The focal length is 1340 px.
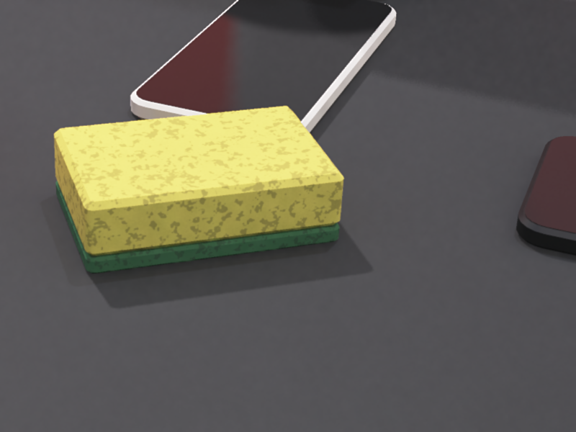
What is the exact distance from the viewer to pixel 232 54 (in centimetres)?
55.8

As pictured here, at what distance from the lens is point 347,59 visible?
560 mm

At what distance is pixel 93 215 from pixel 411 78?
201 mm

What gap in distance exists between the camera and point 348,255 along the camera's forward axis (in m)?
0.440

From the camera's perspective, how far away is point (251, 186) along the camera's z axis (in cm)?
42.6

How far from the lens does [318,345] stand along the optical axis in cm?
39.6

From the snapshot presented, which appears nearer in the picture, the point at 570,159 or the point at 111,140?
the point at 111,140

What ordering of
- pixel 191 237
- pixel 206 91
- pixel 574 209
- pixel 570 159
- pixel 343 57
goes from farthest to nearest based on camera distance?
pixel 343 57, pixel 206 91, pixel 570 159, pixel 574 209, pixel 191 237

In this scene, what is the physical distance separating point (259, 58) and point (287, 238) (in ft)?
0.452

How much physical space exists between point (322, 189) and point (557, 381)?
10.0 centimetres

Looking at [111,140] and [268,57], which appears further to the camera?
[268,57]

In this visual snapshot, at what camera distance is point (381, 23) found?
1.959ft

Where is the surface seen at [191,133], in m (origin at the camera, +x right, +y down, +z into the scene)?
(-0.033, -0.028, 0.454)

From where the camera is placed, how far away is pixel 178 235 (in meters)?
0.425

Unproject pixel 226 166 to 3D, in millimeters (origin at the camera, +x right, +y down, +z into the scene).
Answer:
(-20, -16, 435)

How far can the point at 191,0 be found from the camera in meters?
0.631

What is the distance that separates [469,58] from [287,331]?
0.229 m
